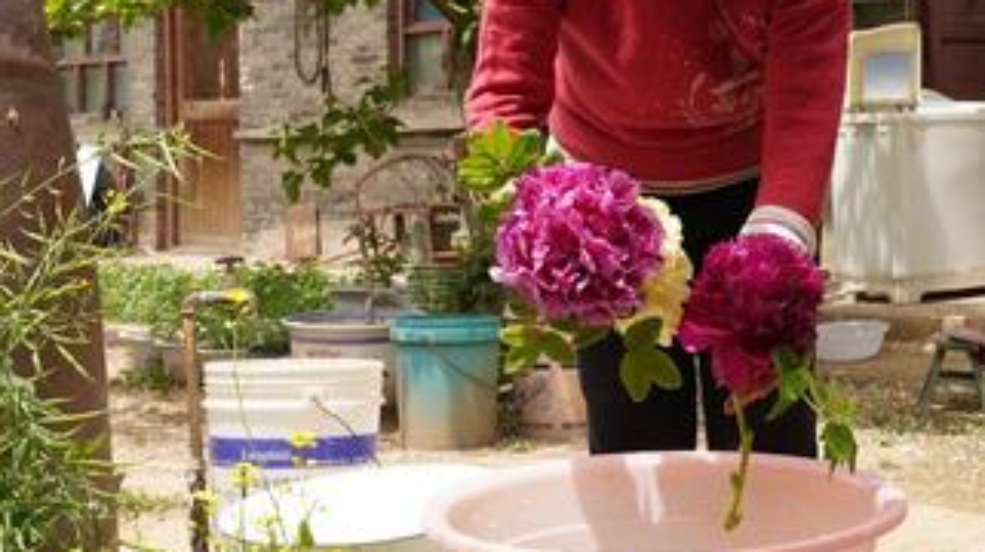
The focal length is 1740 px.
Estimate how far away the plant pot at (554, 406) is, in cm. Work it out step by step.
Opposite edges: (554, 363), (553, 440)
True size ≈ 28.3 cm
Size in the image = √((554 - 553)² + (440 - 363)²) = 77 px
Depth = focal length × true size / size in the image = 1740 × 28.3 / 77 = 639.5 cm
